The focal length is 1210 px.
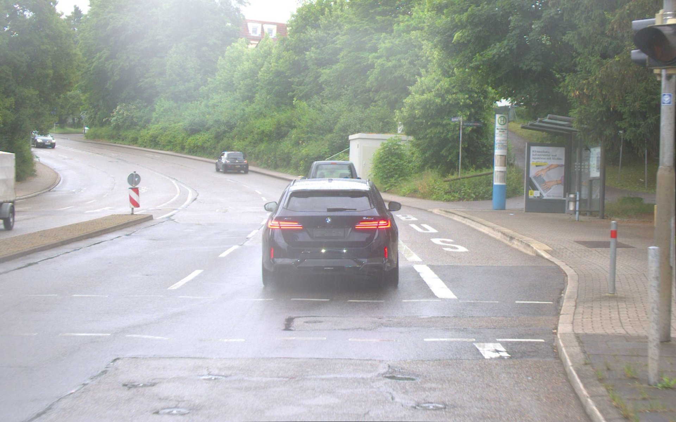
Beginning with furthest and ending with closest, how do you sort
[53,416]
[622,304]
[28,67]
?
[28,67]
[622,304]
[53,416]

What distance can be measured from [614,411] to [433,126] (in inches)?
1864

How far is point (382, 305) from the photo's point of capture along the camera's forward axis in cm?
1544

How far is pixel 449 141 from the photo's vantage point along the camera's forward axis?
53959 mm

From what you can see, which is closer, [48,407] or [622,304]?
[48,407]

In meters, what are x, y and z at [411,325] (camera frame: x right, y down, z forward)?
(0.82, 1.28, 13.06)

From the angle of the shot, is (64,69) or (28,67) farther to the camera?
(64,69)

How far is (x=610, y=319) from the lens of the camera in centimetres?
1338

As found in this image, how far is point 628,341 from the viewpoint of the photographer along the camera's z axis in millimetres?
11184

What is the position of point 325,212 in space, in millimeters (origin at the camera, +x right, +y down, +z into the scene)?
(-131, 71, 15525)

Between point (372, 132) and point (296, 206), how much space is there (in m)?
58.2

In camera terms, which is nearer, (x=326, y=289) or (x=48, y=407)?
(x=48, y=407)

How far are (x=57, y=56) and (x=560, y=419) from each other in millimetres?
57109

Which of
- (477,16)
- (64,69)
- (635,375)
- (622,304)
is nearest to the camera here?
(635,375)

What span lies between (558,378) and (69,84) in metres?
56.9

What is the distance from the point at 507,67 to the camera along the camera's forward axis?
41449 mm

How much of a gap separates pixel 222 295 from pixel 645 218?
23.0 meters

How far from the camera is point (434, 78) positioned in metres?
63.2

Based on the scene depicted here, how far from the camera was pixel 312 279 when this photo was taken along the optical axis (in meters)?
15.6

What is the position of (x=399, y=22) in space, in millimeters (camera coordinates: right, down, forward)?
(4236, -12099, 79658)

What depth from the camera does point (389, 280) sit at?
15.9 meters

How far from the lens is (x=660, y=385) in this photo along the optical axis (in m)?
8.17

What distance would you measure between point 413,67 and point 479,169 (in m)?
19.3
